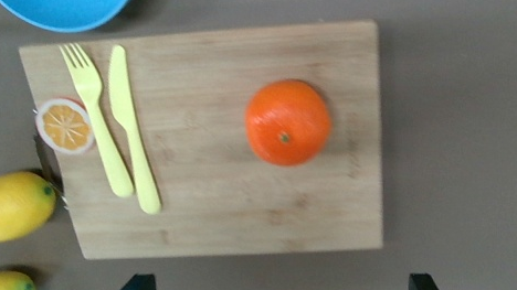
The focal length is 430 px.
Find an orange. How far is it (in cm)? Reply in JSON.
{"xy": [288, 121], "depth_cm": 35.4}
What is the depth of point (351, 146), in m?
0.416
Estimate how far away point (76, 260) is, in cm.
48.9
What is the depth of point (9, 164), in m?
0.449
